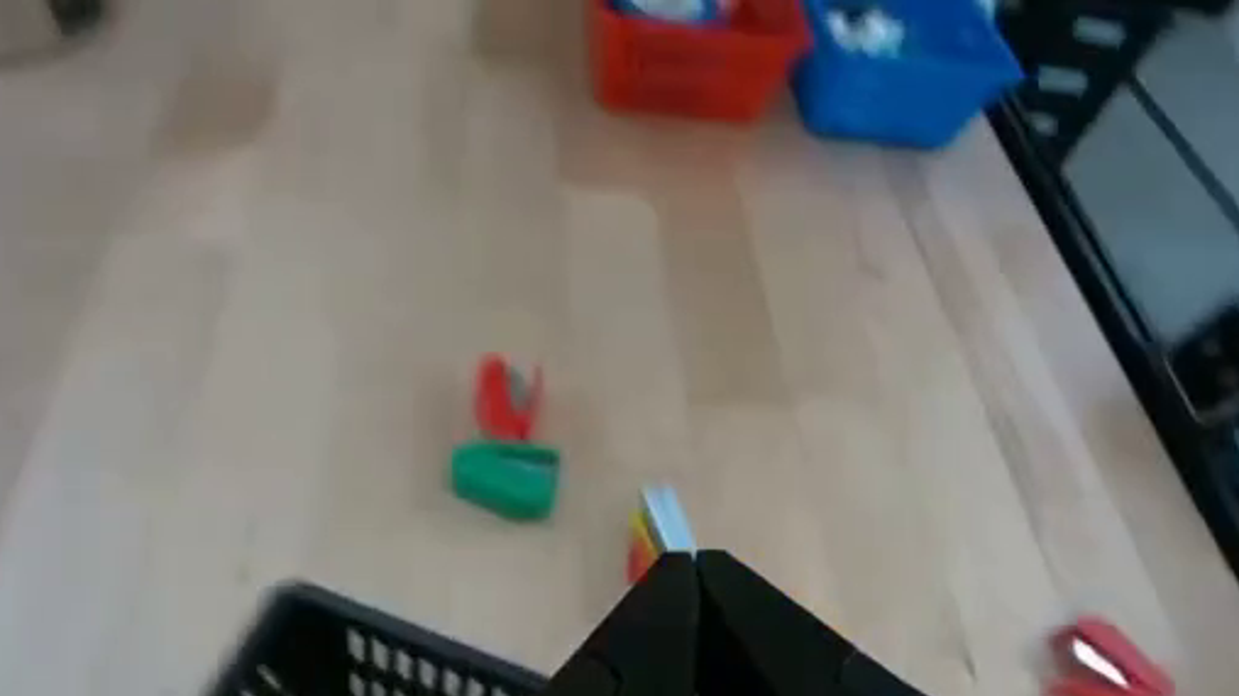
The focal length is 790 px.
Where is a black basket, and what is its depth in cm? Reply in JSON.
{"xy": [340, 675], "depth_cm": 22.5}
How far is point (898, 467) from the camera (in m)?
0.33
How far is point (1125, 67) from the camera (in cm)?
68.9
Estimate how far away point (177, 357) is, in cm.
29.4
